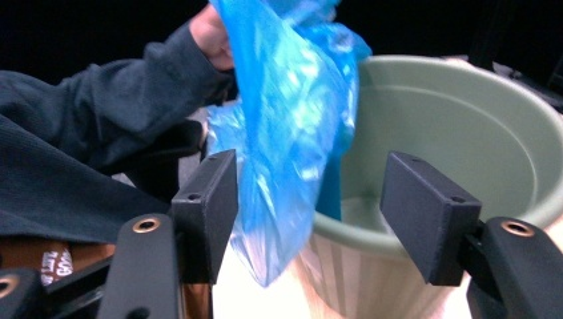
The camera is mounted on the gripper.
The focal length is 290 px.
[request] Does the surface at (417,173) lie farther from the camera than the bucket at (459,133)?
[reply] No.
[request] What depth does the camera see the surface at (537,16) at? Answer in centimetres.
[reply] 129.7 centimetres.
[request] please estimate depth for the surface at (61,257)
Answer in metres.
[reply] 0.337 metres.
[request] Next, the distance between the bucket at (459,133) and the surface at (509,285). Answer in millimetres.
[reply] 260 millimetres.
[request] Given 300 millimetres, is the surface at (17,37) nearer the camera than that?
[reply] No.
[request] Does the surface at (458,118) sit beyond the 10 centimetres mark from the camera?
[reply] Yes.
